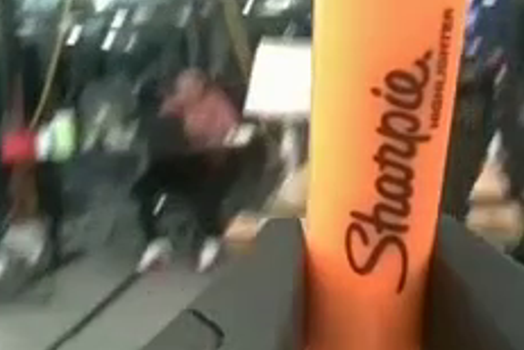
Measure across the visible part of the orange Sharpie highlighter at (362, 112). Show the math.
Physical span ≈ 1.5 cm
Opposite edges: (315, 107), (450, 123)
Span in the image = √((450 − 315)² + (123 − 107)²) = 136 px
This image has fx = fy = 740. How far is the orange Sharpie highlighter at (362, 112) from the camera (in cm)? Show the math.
Depth = focal length × physical span ÷ span in the image = 740 × 1.5 ÷ 136 = 8.2 cm
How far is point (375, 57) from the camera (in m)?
0.080
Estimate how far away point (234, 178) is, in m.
4.142
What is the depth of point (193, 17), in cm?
456.1
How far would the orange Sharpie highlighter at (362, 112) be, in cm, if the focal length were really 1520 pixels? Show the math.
Depth = focal length × physical span ÷ span in the image = 1520 × 1.5 ÷ 136 = 16.8 cm
